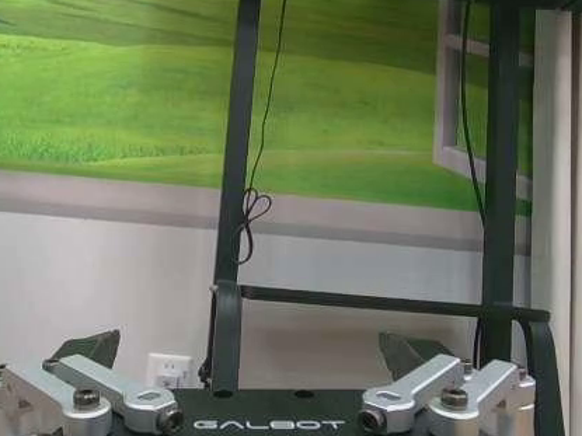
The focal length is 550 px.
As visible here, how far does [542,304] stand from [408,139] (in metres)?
0.41

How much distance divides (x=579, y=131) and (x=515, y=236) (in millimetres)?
239

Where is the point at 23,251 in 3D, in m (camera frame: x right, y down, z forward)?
(-0.526, 0.067, 1.027)

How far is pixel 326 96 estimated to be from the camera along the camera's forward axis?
1.17 meters

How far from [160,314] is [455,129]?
0.73m

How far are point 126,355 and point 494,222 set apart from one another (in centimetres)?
75.1

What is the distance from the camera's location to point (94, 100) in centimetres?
108.1

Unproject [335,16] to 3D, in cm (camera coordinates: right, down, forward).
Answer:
(9.4, -43.2, 119.0)

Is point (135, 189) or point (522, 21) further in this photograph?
point (522, 21)

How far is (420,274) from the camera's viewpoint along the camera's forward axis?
1.16 meters

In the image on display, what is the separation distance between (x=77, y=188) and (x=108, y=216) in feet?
0.28

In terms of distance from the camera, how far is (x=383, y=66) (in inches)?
47.11

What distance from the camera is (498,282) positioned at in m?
1.08

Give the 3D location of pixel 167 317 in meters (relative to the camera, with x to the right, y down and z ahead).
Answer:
(-0.243, 0.197, 1.064)

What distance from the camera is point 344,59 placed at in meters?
1.18

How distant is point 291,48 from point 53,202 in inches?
23.03

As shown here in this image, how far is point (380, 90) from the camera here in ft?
3.90

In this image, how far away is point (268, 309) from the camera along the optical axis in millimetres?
1102

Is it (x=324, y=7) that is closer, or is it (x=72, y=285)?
(x=72, y=285)

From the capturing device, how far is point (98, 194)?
41.90 inches
